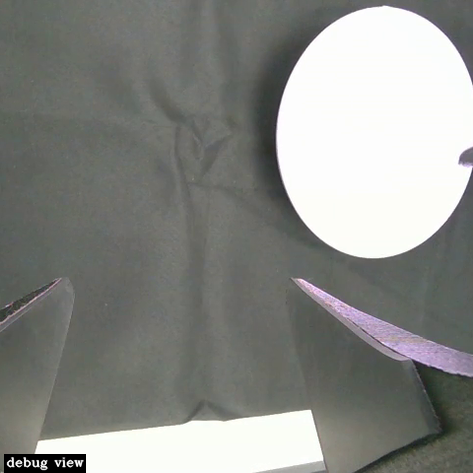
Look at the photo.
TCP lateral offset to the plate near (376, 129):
right by 17.5 cm
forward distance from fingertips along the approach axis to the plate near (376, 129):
21.3 cm
